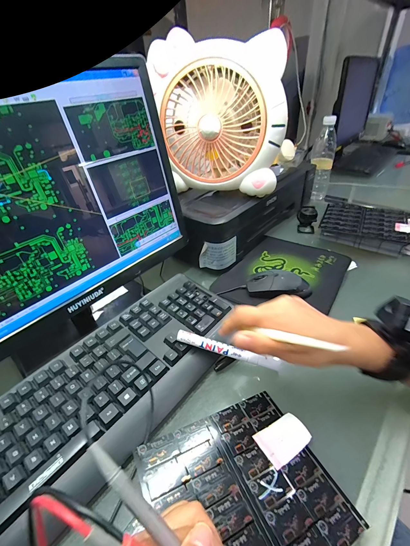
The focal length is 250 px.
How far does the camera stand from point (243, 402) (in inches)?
12.24

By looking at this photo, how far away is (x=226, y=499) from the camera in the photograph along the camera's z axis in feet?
0.744

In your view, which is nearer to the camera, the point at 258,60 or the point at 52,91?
the point at 52,91

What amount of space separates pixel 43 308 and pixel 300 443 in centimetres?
35.6

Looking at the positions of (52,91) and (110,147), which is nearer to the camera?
(52,91)

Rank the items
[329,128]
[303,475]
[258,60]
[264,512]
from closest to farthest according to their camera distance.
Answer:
[264,512] < [303,475] < [258,60] < [329,128]

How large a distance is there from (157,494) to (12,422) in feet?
0.593

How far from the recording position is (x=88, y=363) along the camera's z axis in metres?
0.332

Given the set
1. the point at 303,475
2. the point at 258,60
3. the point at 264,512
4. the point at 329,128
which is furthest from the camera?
the point at 329,128

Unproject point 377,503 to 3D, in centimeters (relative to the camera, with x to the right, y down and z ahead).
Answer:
(16.4, 21.9, 24.1)

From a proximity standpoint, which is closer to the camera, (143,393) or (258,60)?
(143,393)

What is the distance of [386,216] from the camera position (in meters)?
0.595

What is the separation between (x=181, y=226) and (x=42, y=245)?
0.235 metres

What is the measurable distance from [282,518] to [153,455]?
125 mm

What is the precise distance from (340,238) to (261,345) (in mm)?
462

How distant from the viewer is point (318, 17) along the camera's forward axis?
1.307 m

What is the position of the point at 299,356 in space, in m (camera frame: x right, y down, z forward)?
(0.098, 0.087, 0.264)

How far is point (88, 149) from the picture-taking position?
33.7 centimetres

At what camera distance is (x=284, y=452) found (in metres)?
0.263

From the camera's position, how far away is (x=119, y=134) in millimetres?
361

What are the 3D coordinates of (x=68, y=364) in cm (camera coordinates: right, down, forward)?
(-17.8, 11.9, 33.0)

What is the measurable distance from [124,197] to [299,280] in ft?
1.075

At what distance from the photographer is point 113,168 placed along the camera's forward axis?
36.7cm
